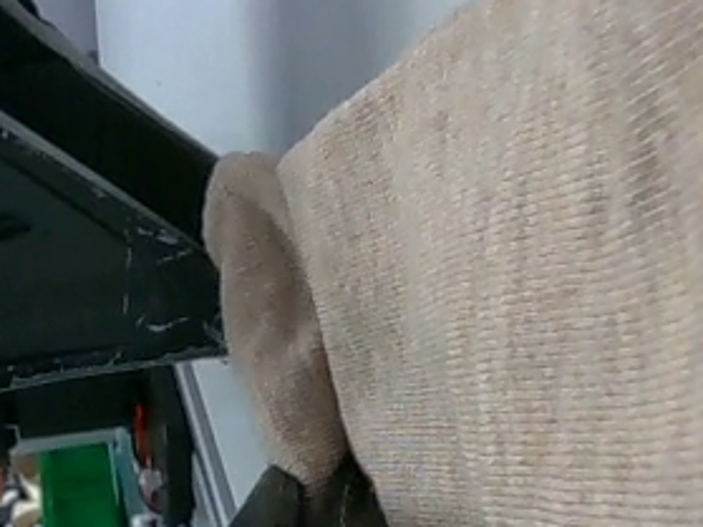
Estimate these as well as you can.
**For my depth test, please say which of pixel column 348, row 349 and pixel column 618, row 107 is the farther object. Return JSON.**
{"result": "pixel column 348, row 349"}

**Can you tell how much farther the camera is from pixel column 225, row 23 than from pixel column 222, row 185 in centimeters? Return JSON.**
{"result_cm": 10.0}

**Which one is less deep in the scene, pixel column 376, row 515 or pixel column 66, row 296? Return JSON.**
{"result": "pixel column 376, row 515"}

**Tell me how far into the scene pixel column 583, row 434 sits, measured from the camera. Answer in centimeters. Return JSON.**
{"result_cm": 8.7}

**Estimate the true distance between pixel column 66, row 296 and pixel column 376, row 515. Answer in centimeters. Return JSON.**
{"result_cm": 5.9}

